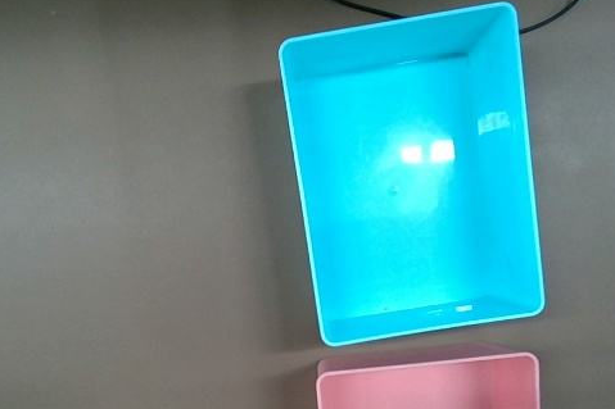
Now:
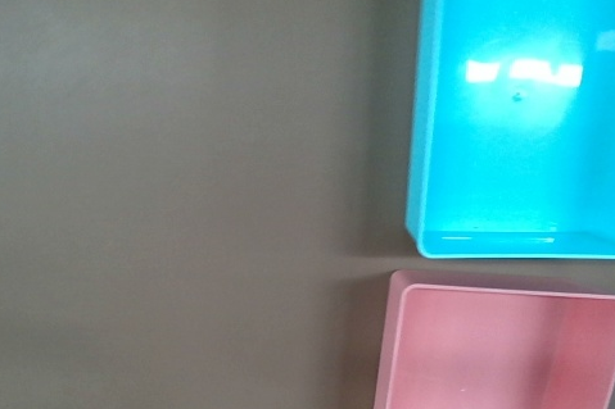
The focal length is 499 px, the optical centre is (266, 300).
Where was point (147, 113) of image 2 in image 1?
[71, 254]
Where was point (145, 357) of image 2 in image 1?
out of view
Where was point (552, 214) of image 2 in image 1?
[452, 286]
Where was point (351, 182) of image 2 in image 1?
[262, 286]
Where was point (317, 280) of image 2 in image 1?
[249, 380]
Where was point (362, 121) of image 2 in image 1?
[262, 232]
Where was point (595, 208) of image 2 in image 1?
[488, 274]
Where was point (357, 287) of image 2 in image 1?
[288, 381]
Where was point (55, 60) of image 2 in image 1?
out of view
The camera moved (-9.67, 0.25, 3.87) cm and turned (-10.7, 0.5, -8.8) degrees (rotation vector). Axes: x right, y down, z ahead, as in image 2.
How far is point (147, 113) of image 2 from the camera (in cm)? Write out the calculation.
Same point in image 1: (71, 254)
Lens distortion: small
With the camera's turn undone = (71, 254) rotated by (10.7, -0.5, 8.8) degrees = (75, 126)
Disparity in x = 75 − 147 = -72 px
Pixels from centre = 75 − 266 = -191 px
Depth = (focal length × move right − pixels from centre × move ahead) / disparity = (499 × (-9.67) − (-191) × 3.87) / (-72) = (-4825.33 − (-739.17)) / (-72) = -4086.16 / (-72) = 56.8 cm
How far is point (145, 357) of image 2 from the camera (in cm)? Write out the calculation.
Same point in image 1: out of view, so can't triangulate
Depth by eye ≈ 64.9 cm
